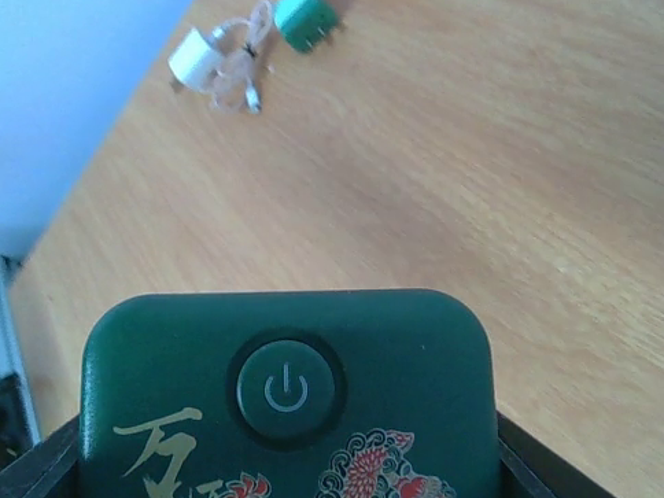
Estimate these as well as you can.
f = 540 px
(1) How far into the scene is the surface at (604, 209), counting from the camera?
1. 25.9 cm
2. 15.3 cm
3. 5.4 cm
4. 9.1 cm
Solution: 1
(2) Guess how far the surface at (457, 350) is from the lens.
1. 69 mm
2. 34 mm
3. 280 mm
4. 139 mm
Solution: 1
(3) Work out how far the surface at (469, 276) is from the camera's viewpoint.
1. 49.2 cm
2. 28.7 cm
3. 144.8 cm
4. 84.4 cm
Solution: 2
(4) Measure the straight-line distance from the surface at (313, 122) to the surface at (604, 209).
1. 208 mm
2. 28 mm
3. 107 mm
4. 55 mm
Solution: 1
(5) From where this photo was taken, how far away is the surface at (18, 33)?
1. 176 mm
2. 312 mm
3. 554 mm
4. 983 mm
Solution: 3
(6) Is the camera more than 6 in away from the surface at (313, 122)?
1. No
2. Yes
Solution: 2
